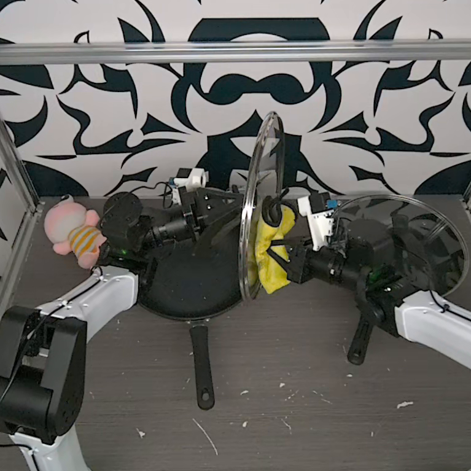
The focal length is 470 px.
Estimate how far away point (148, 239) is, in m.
0.733
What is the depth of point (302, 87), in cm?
104.1
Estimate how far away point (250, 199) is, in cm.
61.2
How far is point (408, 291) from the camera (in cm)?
65.5
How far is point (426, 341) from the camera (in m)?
0.606
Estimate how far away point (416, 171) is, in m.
1.221
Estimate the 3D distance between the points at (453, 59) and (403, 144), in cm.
22.3
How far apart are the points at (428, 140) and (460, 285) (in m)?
0.391
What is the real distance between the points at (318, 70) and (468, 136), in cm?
42.9
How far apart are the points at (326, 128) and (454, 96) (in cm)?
29.0
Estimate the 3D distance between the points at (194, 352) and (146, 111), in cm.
57.0
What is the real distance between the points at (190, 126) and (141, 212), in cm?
50.4
